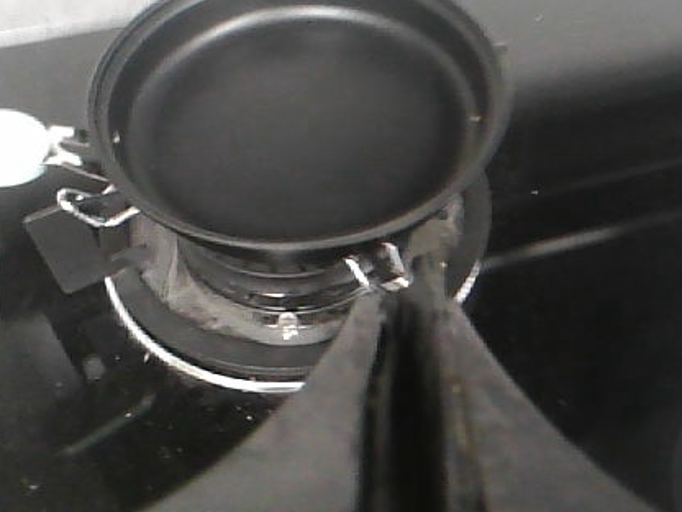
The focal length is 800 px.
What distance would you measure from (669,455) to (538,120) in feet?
0.599

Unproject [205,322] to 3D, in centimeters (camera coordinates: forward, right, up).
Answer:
(34.7, -5.6, -2.7)

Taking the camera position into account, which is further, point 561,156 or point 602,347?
point 561,156

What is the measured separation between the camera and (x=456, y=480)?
73mm

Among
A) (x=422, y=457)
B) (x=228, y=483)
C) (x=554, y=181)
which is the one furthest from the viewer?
(x=554, y=181)

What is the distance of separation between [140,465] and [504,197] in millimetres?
201

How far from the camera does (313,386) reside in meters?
0.087

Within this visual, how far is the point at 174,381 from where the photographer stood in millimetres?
346

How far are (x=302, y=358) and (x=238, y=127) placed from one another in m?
0.099

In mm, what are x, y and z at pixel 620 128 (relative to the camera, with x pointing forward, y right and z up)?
(410, 147, 66)

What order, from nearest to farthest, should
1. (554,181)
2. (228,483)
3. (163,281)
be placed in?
(228,483) → (163,281) → (554,181)

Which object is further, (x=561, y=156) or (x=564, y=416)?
(x=561, y=156)

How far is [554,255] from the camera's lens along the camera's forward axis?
14.67 inches

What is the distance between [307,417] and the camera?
0.259 feet

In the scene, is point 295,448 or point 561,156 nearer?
point 295,448

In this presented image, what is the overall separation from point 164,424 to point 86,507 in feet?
0.128

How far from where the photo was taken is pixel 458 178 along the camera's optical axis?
0.288 metres

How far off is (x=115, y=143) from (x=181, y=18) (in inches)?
2.85

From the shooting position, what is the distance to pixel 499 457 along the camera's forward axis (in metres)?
0.070

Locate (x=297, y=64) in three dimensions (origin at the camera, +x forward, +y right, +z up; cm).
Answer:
(36.2, -2.0, 8.7)

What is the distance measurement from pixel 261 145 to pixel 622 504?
284mm

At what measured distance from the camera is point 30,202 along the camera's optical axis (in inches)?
15.98

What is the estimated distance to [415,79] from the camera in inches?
13.90
